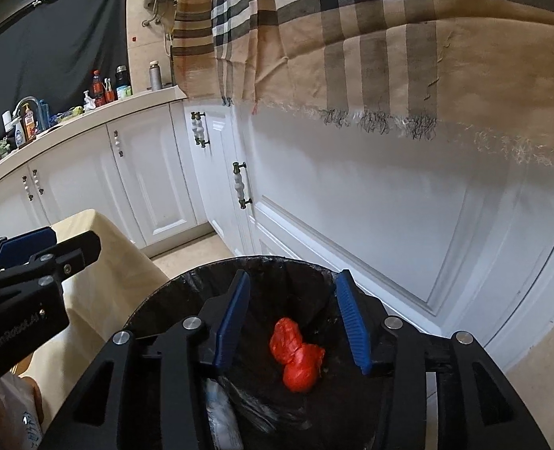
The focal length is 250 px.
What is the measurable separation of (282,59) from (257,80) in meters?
0.043

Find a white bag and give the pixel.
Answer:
(18,417)

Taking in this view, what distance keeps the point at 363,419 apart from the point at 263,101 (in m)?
0.350

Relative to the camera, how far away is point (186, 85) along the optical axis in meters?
0.398

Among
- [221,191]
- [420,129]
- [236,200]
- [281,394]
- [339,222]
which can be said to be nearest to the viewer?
[420,129]

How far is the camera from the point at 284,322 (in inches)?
11.58

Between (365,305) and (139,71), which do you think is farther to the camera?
(139,71)

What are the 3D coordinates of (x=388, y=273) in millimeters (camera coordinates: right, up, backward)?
(142, -63, -289)

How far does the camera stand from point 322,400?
22.2 cm

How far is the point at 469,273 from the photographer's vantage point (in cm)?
18.4

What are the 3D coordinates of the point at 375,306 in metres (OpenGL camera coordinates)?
(0.038, -0.032, -0.088)

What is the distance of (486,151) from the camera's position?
133 mm

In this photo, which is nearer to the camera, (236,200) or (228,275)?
(228,275)

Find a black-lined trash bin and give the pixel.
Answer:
(166, 297)

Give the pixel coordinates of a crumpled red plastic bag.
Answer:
(297, 355)

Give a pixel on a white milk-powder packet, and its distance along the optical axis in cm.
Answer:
[223, 417], 21.5 cm

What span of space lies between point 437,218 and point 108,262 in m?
0.406

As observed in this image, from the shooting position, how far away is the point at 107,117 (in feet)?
2.461

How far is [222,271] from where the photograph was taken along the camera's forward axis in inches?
11.59

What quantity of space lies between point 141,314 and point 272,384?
174 mm

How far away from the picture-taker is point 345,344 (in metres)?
0.247
